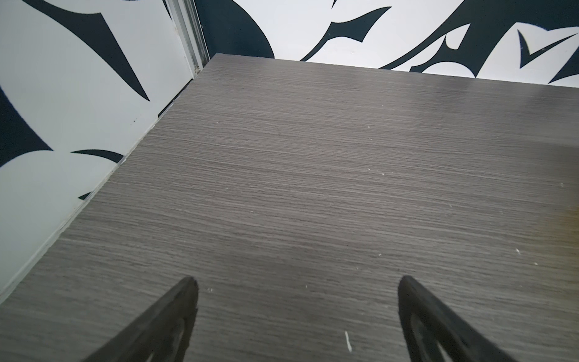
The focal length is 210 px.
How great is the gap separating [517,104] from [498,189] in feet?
0.72

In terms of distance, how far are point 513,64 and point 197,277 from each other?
1.839 ft

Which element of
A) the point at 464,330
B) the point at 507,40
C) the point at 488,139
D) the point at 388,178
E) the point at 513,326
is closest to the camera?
the point at 464,330

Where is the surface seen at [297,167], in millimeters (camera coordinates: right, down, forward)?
(9, -14, 230)

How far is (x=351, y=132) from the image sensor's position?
26.8cm

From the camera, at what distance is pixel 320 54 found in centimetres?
39.0

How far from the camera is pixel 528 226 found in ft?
0.62

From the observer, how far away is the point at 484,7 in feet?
1.03

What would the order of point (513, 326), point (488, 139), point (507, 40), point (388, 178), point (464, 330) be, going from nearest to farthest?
point (464, 330), point (513, 326), point (388, 178), point (488, 139), point (507, 40)

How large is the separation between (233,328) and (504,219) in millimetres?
250

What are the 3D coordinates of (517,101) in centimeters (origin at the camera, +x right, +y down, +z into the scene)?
(36.7, -11.9, 33.0)

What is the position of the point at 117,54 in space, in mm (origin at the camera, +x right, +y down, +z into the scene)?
(-227, -157, 270)

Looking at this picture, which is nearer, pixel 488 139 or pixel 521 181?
pixel 521 181

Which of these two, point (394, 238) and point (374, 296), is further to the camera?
point (394, 238)

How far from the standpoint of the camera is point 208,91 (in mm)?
327

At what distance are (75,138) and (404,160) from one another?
380 mm

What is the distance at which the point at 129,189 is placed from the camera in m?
0.21

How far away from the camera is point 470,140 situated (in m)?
0.26

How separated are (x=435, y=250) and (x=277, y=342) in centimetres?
14.2

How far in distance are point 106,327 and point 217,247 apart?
0.272 feet

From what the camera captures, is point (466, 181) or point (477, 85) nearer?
point (466, 181)

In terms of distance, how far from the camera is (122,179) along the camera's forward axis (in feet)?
0.73

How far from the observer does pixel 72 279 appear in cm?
16.1
